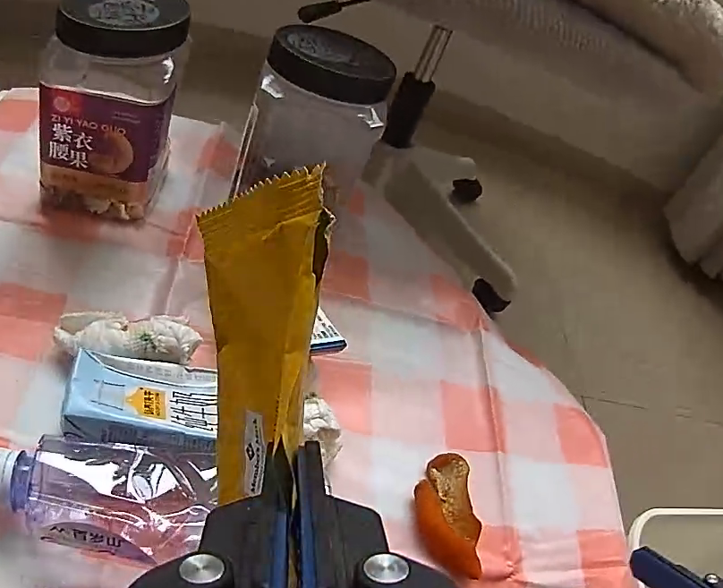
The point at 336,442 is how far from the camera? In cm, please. 32.7
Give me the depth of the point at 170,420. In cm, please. 27.3
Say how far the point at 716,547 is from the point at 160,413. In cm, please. 55.7
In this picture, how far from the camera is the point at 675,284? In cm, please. 130.4
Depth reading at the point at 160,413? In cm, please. 27.7
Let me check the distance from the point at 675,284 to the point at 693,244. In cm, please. 12.9
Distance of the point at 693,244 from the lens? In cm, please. 130.8
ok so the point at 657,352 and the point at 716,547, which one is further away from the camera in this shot point at 657,352
